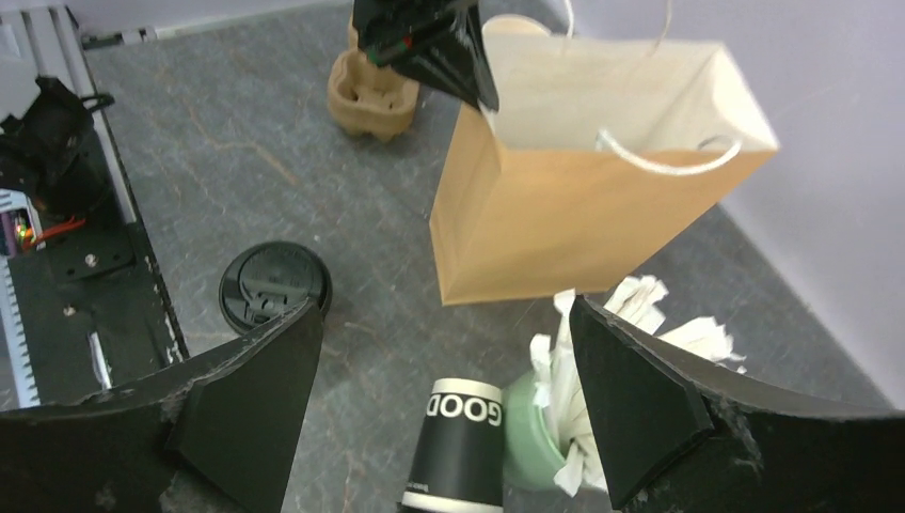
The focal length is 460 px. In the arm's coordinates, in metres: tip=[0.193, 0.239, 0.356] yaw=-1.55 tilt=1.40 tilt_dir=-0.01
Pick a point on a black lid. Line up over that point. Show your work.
Black lid: pixel (278, 275)
Spot straight below the gripper: (381, 446)
Gap right in the image ≈ -0.101 m
Gap up in the image ≈ 0.116 m
Image right, in the arm's axes = (cos(yaw), sin(yaw)) = (cos(-1.55), sin(-1.55)) = (0.021, -1.000)
Image up, in the arm's axes = (-sin(yaw), cos(yaw)) = (1.000, 0.021)
Move = gap right · image right + gap up · image up = -0.101 · (0.021, -1.000) + 0.116 · (1.000, 0.021) = (0.114, 0.103) m
Goal = tip + move = (0.193, 0.239) + (0.114, 0.103) = (0.307, 0.342) m
Distance to move = √(0.114² + 0.103²) = 0.154 m
Already lined up (within 0.02 m)? 0.154 ≥ 0.02, so no
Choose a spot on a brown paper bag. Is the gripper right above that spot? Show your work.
Brown paper bag: pixel (626, 134)
Spot straight below the gripper: (381, 446)
Gap right in the image ≈ 0.190 m
Gap up in the image ≈ 0.241 m
Image right, in the arm's axes = (cos(yaw), sin(yaw)) = (cos(-1.55), sin(-1.55)) = (0.021, -1.000)
Image up, in the arm's axes = (-sin(yaw), cos(yaw)) = (1.000, 0.021)
Move = gap right · image right + gap up · image up = 0.190 · (0.021, -1.000) + 0.241 · (1.000, 0.021) = (0.245, -0.185) m
Goal = tip + move = (0.193, 0.239) + (0.245, -0.185) = (0.438, 0.054) m
Distance to move = √(0.245² + (-0.185)²) = 0.307 m
Lined up (within 0.02 m)? 0.307 ≥ 0.02, so no
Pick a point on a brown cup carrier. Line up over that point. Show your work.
Brown cup carrier: pixel (378, 109)
Spot straight below the gripper: (381, 446)
Gap right in the image ≈ -0.034 m
Gap up in the image ≈ 0.353 m
Image right, in the arm's axes = (cos(yaw), sin(yaw)) = (cos(-1.55), sin(-1.55)) = (0.021, -1.000)
Image up, in the arm's axes = (-sin(yaw), cos(yaw)) = (1.000, 0.021)
Move = gap right · image right + gap up · image up = -0.034 · (0.021, -1.000) + 0.353 · (1.000, 0.021) = (0.352, 0.041) m
Goal = tip + move = (0.193, 0.239) + (0.352, 0.041) = (0.545, 0.280) m
Distance to move = √(0.352² + 0.041²) = 0.354 m
Already lined up (within 0.02 m)? 0.354 ≥ 0.02, so no
